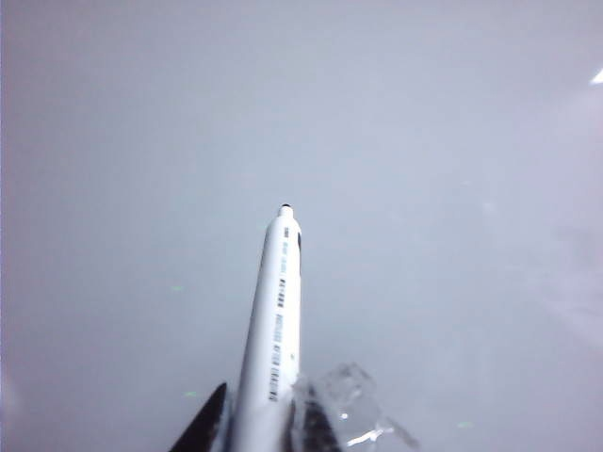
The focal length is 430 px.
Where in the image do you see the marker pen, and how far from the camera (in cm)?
(275, 321), 11.8 cm

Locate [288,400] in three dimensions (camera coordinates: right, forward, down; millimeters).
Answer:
(-4, 98, 40)

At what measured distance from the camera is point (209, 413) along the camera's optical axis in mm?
86

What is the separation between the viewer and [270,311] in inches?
4.75

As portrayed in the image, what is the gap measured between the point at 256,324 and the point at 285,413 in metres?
0.028

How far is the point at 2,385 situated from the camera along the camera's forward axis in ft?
1.290

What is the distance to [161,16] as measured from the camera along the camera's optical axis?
44.3 centimetres

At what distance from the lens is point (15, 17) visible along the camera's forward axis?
0.470 m

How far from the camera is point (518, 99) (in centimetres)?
36.9

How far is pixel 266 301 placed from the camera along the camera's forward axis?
0.124 metres

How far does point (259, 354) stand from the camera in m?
0.107

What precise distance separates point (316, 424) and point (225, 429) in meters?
0.018

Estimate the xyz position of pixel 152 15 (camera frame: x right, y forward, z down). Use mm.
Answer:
(-160, 445, -216)

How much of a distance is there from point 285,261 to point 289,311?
0.073ft
